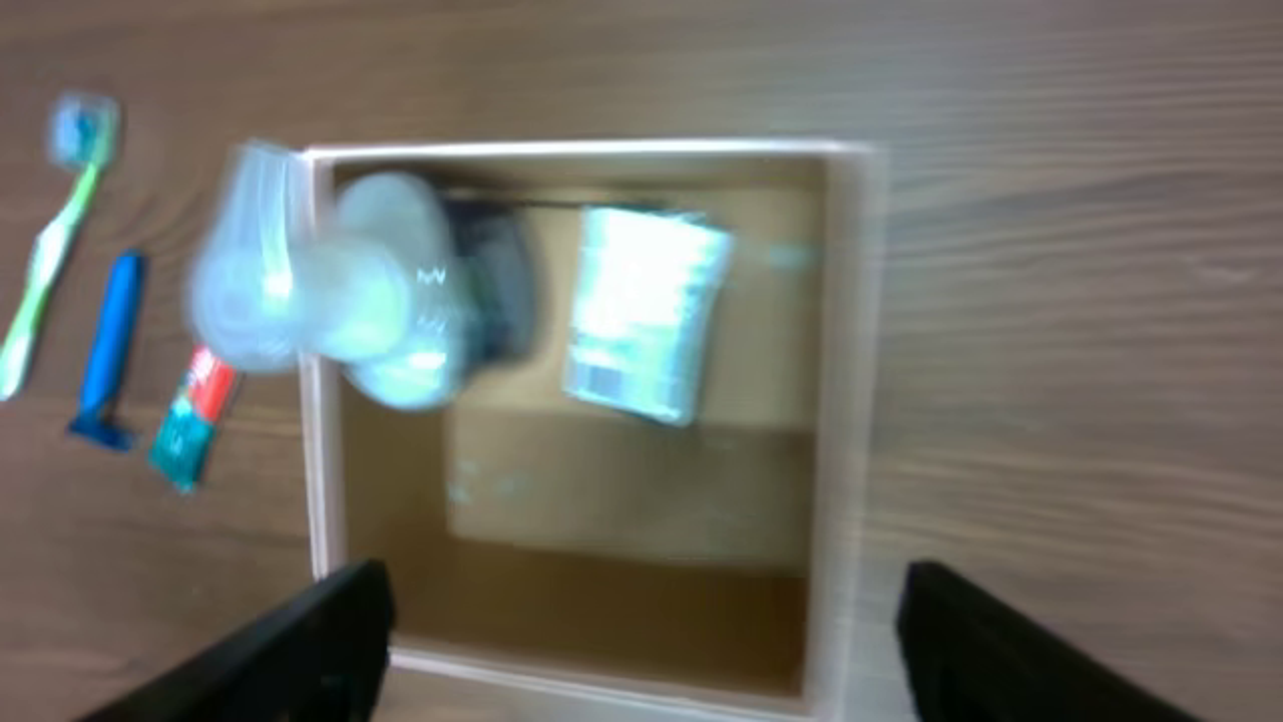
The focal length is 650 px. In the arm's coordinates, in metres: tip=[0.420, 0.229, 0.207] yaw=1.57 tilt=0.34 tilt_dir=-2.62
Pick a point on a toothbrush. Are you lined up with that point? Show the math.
Toothbrush: pixel (87, 117)
Going straight down, the gripper lands at: (719, 370)
Offset right in the image: about -0.337 m
Offset up in the image: about 0.129 m
Image right, in the arm's axes = (cos(yaw), sin(yaw)) = (cos(1.57), sin(1.57)) = (0.001, 1.000)
Image up, in the arm's axes = (-sin(yaw), cos(yaw)) = (-1.000, 0.001)
Move = offset right * image right + offset up * image up = -0.337 * (0.001, 1.000) + 0.129 * (-1.000, 0.001) = (-0.129, -0.337) m
New position = tip + move = (0.420, 0.229) + (-0.129, -0.337) = (0.291, -0.108) m
Distance to move = sqrt((-0.129)^2 + (-0.337)^2) = 0.361 m
Lined up (within 0.02 m)? 0.361 >= 0.02, so no
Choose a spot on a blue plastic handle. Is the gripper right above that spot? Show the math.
Blue plastic handle: pixel (123, 301)
Going straight down, the gripper lands at: (719, 370)
Offset right in the image: about -0.329 m
Offset up in the image: about 0.031 m
Image right, in the arm's axes = (cos(yaw), sin(yaw)) = (cos(1.57), sin(1.57)) = (0.001, 1.000)
Image up, in the arm's axes = (-sin(yaw), cos(yaw)) = (-1.000, 0.001)
Move = offset right * image right + offset up * image up = -0.329 * (0.001, 1.000) + 0.031 * (-1.000, 0.001) = (-0.031, -0.329) m
New position = tip + move = (0.420, 0.229) + (-0.031, -0.329) = (0.389, -0.100) m
Distance to move = sqrt((-0.031)^2 + (-0.329)^2) = 0.330 m
Lined up (within 0.02 m)? 0.330 >= 0.02, so no
